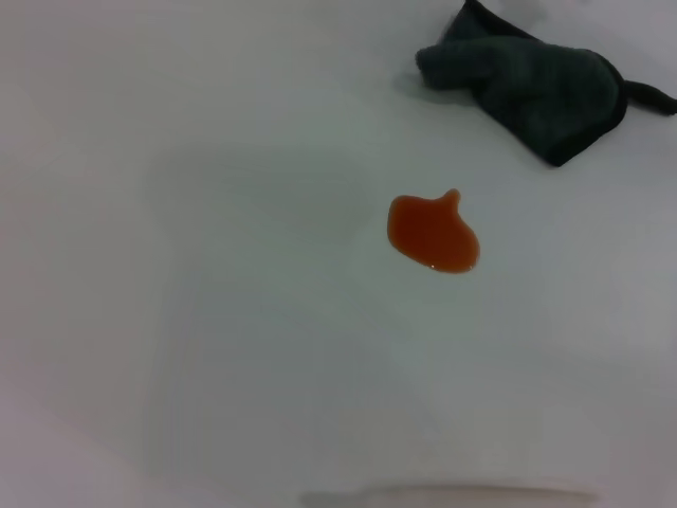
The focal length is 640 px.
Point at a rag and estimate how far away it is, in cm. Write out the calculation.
Pixel: (529, 79)
Edge pixels: (515, 136), (567, 47)
Span in the image = sqrt((567 - 515)^2 + (136 - 47)^2) = 103 px
Physical span ≈ 5.8 cm
Distance from the camera = focal length * physical span / span in the image = 640 * 5.8 / 103 = 36.0 cm
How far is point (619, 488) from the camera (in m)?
0.26
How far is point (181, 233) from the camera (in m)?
0.26
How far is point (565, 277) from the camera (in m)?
0.32
